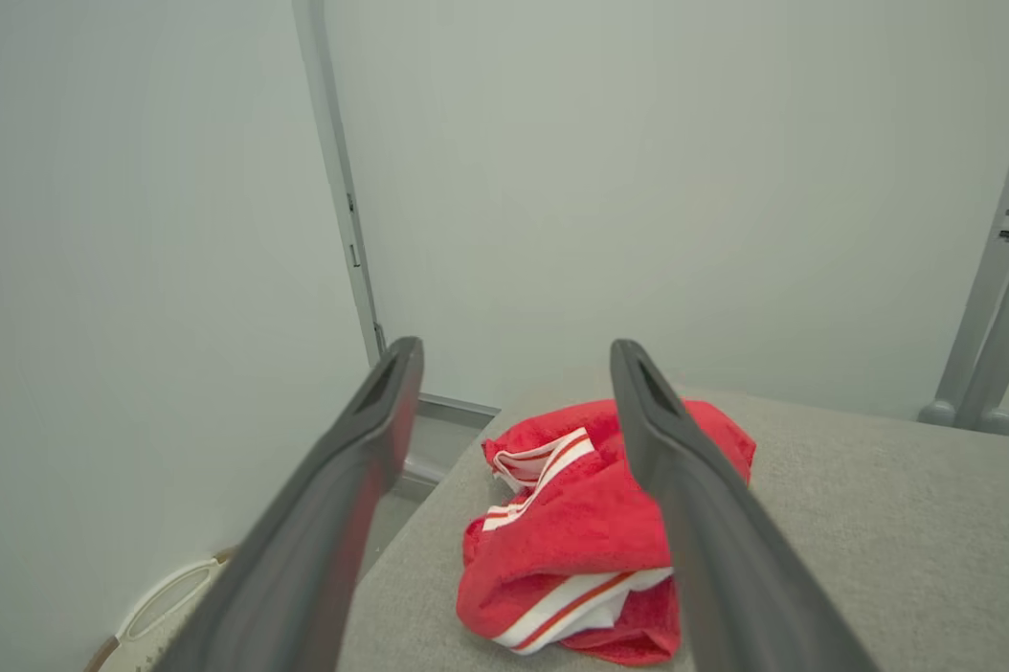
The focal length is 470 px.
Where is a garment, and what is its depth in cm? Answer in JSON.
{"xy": [572, 537], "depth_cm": 22.5}
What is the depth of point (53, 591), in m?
0.416
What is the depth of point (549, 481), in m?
0.269
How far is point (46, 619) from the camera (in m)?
0.413
